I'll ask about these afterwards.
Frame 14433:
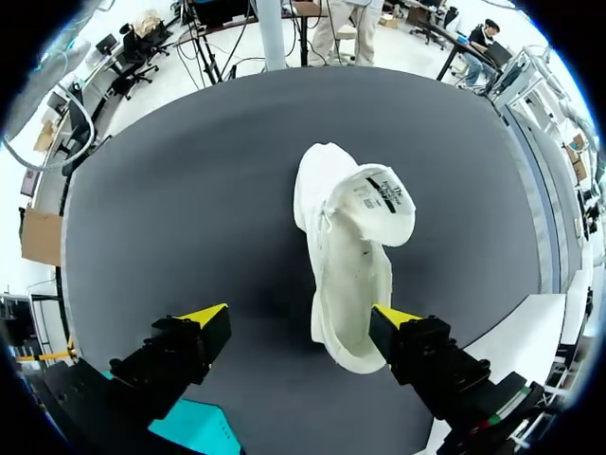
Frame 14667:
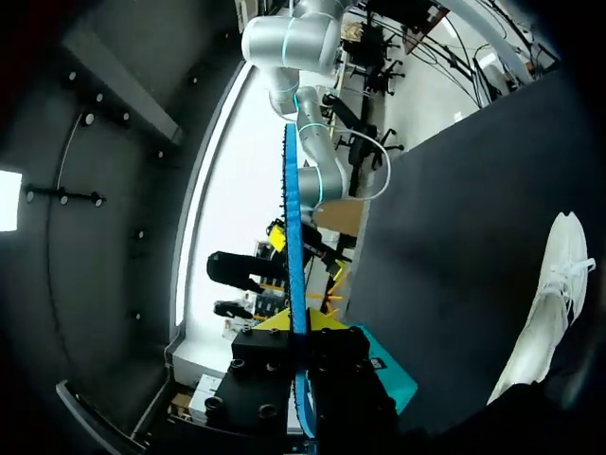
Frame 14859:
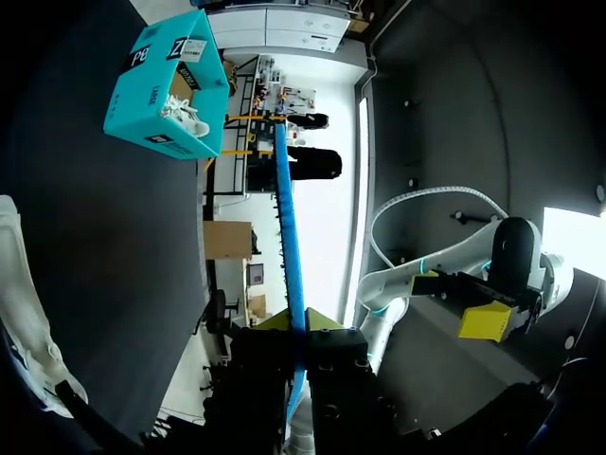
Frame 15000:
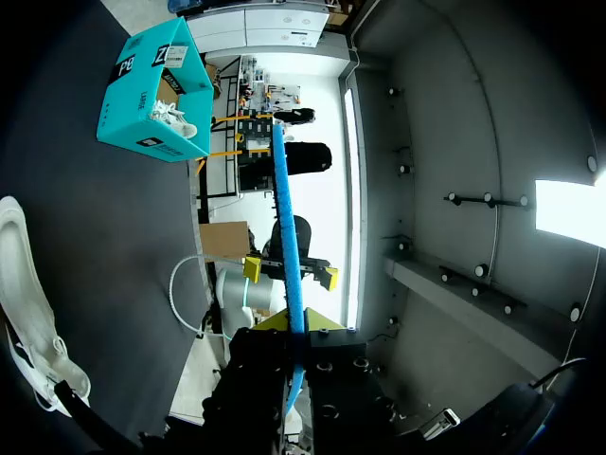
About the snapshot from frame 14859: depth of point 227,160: 3002 millimetres
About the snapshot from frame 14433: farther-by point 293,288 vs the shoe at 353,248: 86 millimetres
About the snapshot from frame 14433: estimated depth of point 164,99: 1388 millimetres
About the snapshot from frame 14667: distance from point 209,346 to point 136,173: 3291 millimetres
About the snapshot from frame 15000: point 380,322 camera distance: 3506 millimetres
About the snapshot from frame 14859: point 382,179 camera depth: 2974 millimetres
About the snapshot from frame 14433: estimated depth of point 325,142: 312 millimetres
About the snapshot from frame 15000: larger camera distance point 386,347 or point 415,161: point 386,347
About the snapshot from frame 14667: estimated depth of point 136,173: 2006 millimetres
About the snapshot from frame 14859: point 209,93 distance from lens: 542 millimetres
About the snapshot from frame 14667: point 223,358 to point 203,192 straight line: 2930 millimetres
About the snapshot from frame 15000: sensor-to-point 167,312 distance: 489 millimetres
